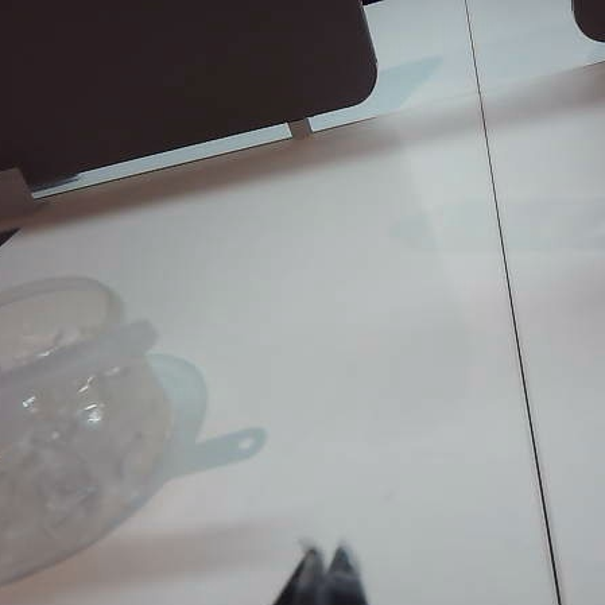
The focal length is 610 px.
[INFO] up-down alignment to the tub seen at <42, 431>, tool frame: 11.0 cm down
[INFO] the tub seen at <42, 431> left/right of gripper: left
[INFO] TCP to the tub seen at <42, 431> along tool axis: 15.0 cm
